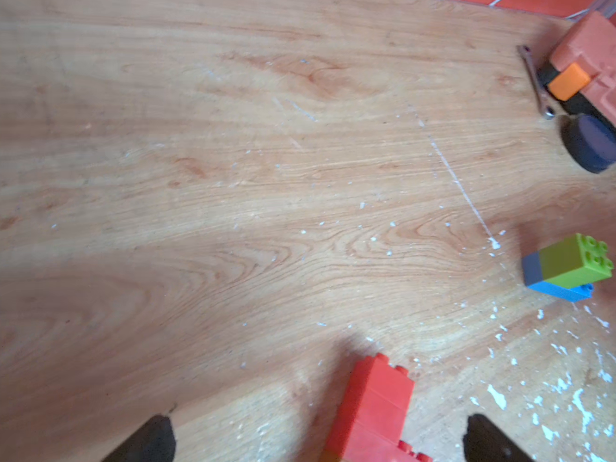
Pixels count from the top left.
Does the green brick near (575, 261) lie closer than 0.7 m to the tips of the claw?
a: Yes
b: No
a
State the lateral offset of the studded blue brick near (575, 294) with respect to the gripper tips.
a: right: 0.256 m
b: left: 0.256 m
a
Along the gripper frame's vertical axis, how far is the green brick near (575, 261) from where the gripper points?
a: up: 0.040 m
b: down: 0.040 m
b
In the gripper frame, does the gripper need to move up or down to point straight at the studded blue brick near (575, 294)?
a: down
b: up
a
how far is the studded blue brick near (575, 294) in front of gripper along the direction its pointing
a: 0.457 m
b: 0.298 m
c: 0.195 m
c
